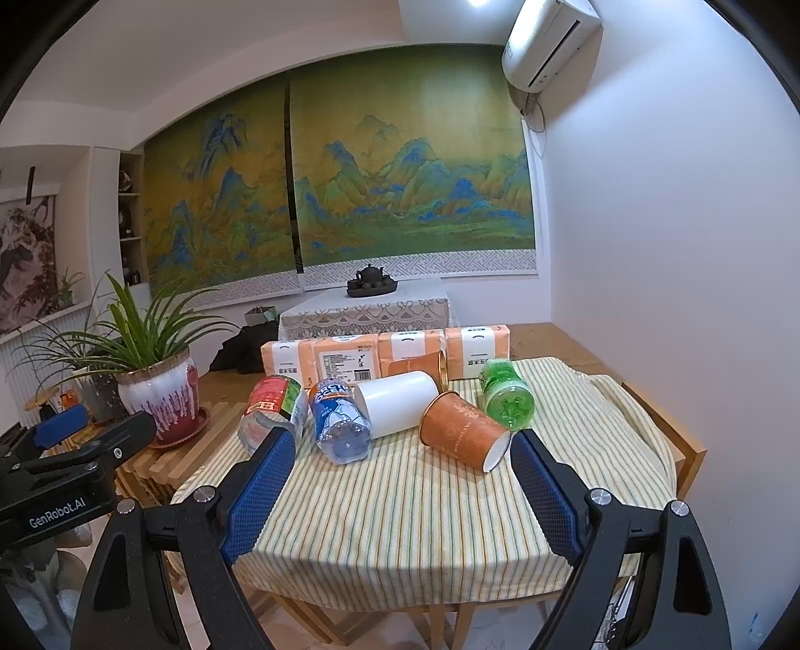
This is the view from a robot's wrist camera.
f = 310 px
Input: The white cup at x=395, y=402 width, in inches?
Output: 2.7 inches
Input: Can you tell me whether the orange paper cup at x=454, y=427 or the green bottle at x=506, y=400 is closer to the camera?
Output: The orange paper cup
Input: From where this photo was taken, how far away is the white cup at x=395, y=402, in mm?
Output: 370 millimeters
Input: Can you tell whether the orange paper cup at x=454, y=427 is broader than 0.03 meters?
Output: Yes
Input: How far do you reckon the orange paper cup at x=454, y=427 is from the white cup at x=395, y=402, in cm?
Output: 8.7 centimeters
